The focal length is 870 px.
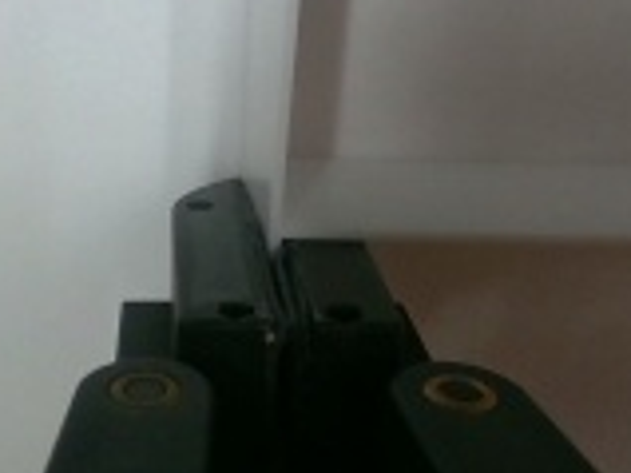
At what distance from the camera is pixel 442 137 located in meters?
0.183

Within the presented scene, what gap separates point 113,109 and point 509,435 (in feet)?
0.407

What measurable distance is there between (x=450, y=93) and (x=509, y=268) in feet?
0.129

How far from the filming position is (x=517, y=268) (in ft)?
0.628

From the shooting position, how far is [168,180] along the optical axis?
0.183 metres

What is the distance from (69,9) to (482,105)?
3.39 inches

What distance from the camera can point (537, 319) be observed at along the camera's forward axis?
0.196 m

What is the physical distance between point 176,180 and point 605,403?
0.350 feet

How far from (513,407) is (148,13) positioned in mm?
121

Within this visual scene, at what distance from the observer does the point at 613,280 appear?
196 mm

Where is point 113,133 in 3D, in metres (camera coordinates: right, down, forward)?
(-0.043, -0.022, 0.179)

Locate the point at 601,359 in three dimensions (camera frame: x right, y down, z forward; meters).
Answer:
(0.061, 0.027, 0.201)

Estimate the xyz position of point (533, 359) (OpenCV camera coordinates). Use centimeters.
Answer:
(4.6, 2.7, 19.9)

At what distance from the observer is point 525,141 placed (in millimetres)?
186

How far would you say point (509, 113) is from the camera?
0.184 meters

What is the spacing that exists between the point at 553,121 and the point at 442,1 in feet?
0.112

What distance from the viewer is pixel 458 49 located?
0.178 m

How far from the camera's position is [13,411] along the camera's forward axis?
0.646 ft
